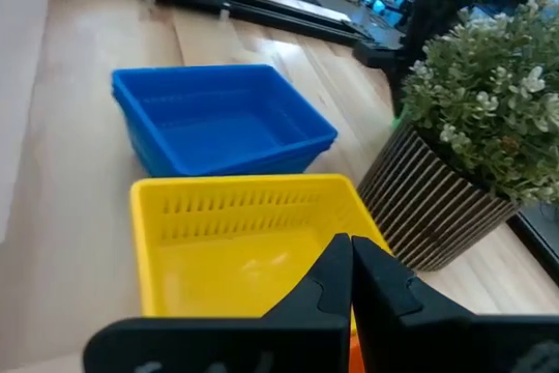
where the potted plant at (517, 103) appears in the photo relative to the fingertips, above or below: above
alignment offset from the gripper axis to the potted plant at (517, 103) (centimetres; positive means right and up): [11.5, 3.2]
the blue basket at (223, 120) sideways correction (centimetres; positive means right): -11.4
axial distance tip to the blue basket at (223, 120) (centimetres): 26.1
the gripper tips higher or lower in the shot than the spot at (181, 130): lower
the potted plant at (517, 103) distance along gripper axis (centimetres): 12.4
